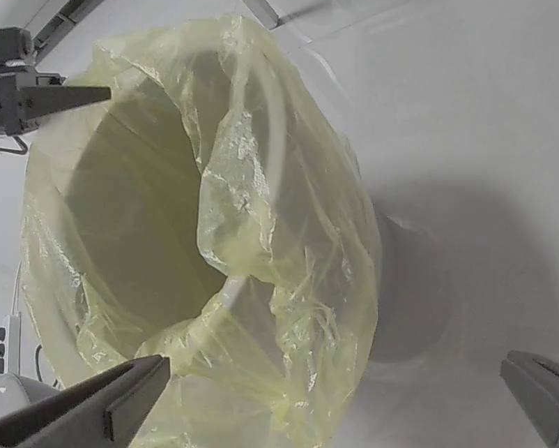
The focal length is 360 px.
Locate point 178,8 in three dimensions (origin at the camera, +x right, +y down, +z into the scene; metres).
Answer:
(-0.292, -0.575, 0.870)

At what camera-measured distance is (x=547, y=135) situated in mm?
286

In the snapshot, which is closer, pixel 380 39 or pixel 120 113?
pixel 120 113

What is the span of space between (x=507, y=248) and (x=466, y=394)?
13.9cm

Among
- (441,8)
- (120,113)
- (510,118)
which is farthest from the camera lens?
(441,8)

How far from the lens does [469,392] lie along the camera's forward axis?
281mm

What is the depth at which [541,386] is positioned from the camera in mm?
68

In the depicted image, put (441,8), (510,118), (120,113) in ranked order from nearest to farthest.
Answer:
(120,113) < (510,118) < (441,8)

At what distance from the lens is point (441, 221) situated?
0.34 m

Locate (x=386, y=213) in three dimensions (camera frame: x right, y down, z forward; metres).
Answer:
(0.114, -0.010, 0.375)

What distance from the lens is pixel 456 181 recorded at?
336 mm

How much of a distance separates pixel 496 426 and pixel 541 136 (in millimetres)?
277

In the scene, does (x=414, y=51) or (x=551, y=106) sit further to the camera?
(x=414, y=51)

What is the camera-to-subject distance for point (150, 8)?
100.9 cm

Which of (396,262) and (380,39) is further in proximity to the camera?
(380,39)

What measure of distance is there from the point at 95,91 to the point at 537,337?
0.41 meters

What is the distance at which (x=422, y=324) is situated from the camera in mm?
322

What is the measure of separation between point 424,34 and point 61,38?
6.504 ft

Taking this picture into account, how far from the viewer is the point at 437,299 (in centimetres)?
32.0

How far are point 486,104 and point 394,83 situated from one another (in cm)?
12.1

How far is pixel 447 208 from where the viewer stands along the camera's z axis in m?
0.34

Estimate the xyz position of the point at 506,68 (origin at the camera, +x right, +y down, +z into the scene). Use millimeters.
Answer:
(250, -169, 325)

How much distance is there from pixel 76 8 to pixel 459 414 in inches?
85.79
